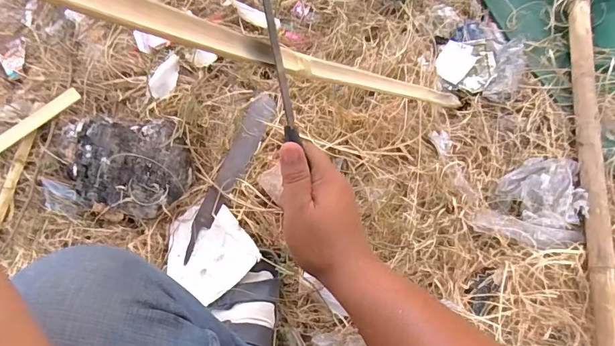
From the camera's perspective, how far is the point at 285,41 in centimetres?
85.0

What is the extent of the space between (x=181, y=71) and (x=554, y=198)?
2.332 ft

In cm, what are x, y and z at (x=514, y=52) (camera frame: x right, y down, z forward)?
(39.1, -22.7, 77.0)

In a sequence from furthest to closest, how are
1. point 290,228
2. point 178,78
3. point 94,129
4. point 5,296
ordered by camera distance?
1. point 178,78
2. point 94,129
3. point 290,228
4. point 5,296

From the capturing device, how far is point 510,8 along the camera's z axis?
80.2cm

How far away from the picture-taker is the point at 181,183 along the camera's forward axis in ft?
2.228

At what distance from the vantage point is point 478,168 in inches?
28.03

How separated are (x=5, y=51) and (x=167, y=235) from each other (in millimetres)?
562

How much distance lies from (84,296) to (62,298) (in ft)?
0.040

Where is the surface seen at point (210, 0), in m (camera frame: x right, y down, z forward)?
(-0.210, -0.374, 0.886)

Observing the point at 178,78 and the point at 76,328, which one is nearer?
the point at 76,328

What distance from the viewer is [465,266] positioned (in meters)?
0.645

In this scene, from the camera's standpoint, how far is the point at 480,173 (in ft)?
2.320

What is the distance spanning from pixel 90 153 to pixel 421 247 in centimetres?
56.6

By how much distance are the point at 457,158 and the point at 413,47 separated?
227mm

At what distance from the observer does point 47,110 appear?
77.9cm

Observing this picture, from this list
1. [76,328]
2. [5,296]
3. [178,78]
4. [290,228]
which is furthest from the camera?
[178,78]

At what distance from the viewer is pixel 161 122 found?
71.5 cm

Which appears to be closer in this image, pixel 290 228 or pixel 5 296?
pixel 5 296

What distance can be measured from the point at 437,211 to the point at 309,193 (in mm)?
400

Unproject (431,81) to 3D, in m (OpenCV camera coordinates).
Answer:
(0.232, -0.171, 0.766)

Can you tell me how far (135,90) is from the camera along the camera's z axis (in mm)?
801

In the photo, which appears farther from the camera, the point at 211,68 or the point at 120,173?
the point at 211,68
